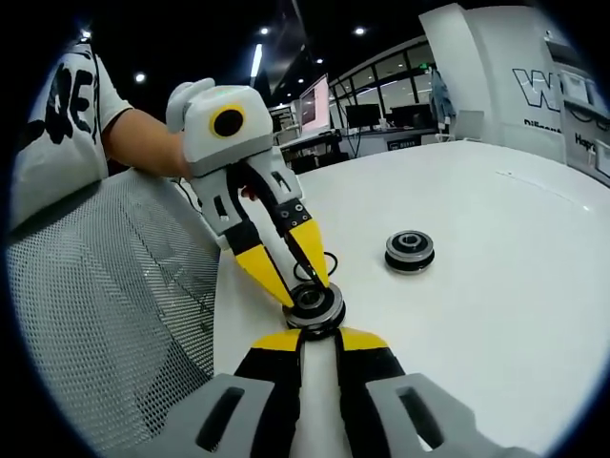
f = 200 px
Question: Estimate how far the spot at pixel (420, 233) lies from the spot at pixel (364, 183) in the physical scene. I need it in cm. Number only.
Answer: 25.6

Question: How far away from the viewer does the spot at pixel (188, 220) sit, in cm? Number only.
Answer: 26.4

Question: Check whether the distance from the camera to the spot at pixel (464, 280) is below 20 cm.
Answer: yep

